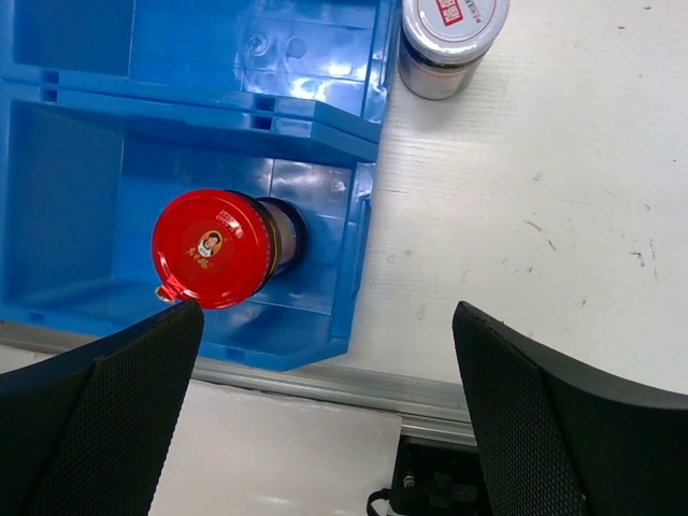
[request] need to line the fingers up with the blue three-compartment bin @ (360,231), which way, left or right?
[reply] right
[request] Along the approach direction, how far must the gripper still advance to reach the blue three-compartment bin @ (360,231)? No need to be exact.
[reply] 129 millimeters
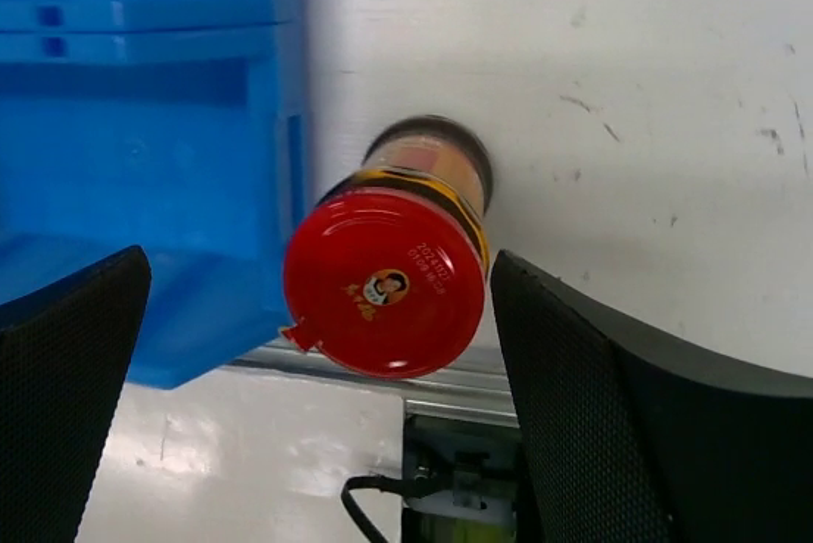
[request] need to line the fingers up with the bin @ (93,58), which way, left or right?
[reply] left
[request] Along the approach direction, how far must the gripper still advance to reach the bin @ (93,58)? No need to be exact.
[reply] 88 millimeters
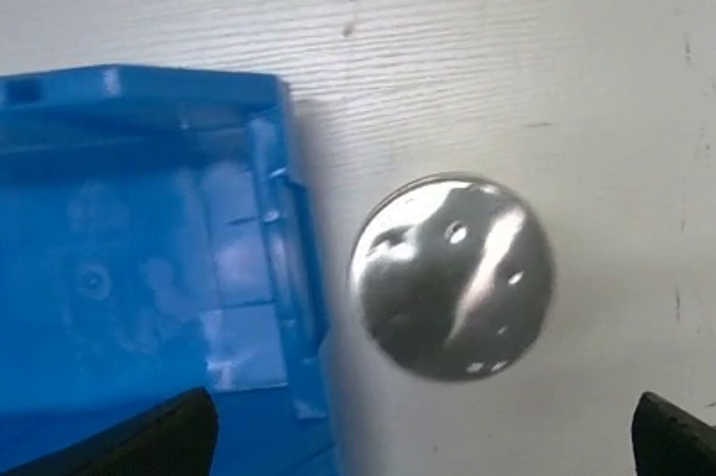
[request] Along the approach direction, how far must the gripper still advance to reach the polished lid? No need to be exact.
[reply] 153 millimeters
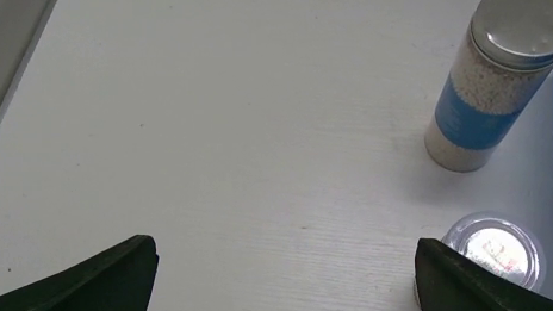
[request] Along the approach direction, how far must the gripper still advance to reach the cylinder? No need to be exact.
[reply] 161 millimeters
